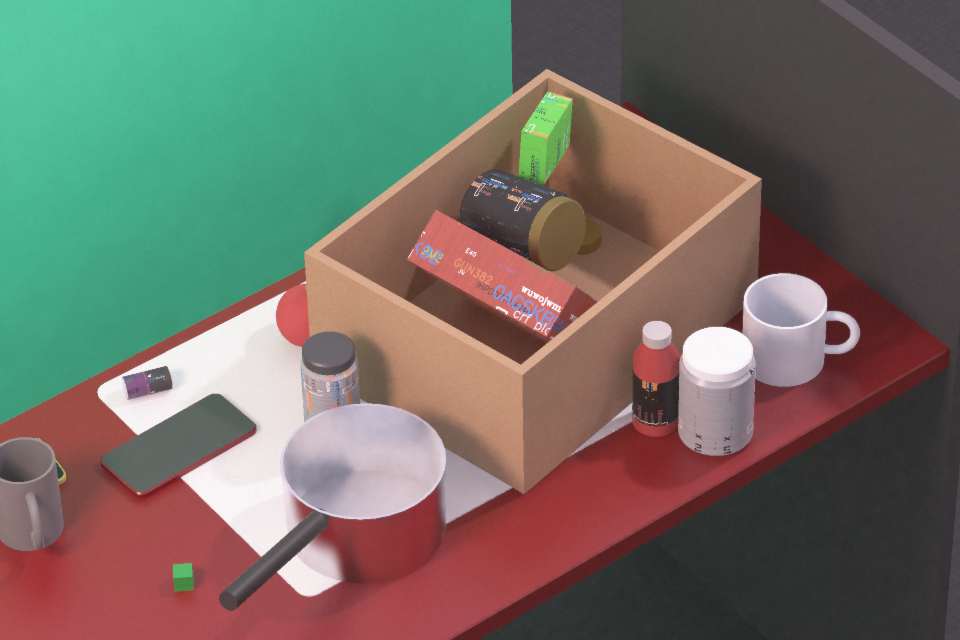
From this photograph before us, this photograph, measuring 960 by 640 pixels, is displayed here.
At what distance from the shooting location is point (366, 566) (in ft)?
13.136

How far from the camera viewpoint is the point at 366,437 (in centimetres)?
410.8

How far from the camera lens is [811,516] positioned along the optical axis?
466.9 centimetres

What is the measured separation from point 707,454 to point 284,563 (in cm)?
50.5

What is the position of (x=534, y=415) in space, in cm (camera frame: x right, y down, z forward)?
(5.6, 9.9, 405.6)

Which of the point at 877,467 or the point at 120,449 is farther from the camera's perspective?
the point at 877,467

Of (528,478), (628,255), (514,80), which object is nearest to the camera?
(528,478)

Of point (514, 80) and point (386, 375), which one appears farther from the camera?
point (514, 80)

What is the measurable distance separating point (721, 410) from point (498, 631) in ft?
2.910

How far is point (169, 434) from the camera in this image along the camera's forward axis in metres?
4.178

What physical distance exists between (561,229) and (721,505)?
71.3 cm

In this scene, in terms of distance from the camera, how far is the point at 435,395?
4125 millimetres

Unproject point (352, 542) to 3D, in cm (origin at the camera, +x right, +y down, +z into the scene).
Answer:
(-12.9, 22.5, 398.0)

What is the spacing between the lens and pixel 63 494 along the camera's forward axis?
4128 mm

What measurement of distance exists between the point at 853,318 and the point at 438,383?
0.460 m

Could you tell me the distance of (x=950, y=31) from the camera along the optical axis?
5.786 meters

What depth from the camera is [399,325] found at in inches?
161.41

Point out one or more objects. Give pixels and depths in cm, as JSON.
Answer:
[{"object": "jar", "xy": [328, 373], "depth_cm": 408.6}, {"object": "phone", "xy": [178, 445], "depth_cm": 416.5}]
